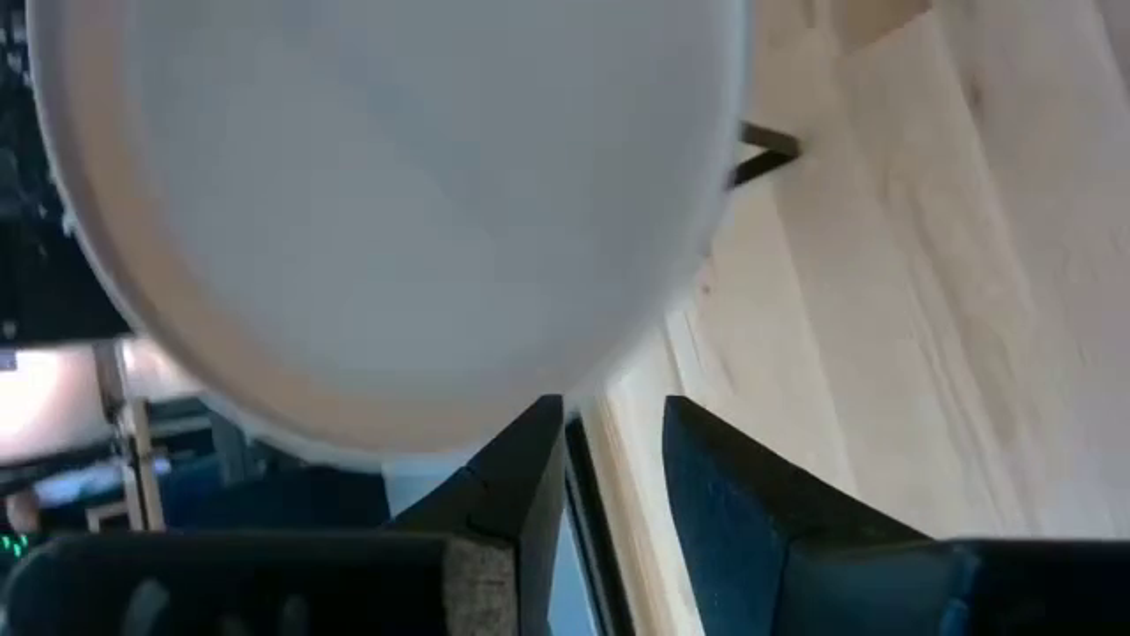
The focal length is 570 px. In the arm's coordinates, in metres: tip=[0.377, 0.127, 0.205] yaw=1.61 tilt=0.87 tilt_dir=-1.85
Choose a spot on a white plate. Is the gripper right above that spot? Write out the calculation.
White plate: at (394, 186)
Where the gripper would land: (954, 329)
Offset right in the image ≈ -0.093 m
Offset up in the image ≈ 0.053 m
Image right, in the arm's axes = (cos(yaw), sin(yaw)) = (cos(1.61), sin(1.61)) = (-0.039, 0.999)
Image up, in the arm's axes = (-sin(yaw), cos(yaw)) = (-0.999, -0.039)
Move = offset right × image right + offset up × image up = -0.093 × (-0.039, 0.999) + 0.053 × (-0.999, -0.039) = (-0.049, -0.095) m
Target = tip + move = (0.377, 0.127) + (-0.049, -0.095) = (0.328, 0.032) m
Distance to move = √((-0.049)² + (-0.095)²) = 0.107 m
Lined up (within 0.02 m)? 0.107 ≥ 0.02, so no
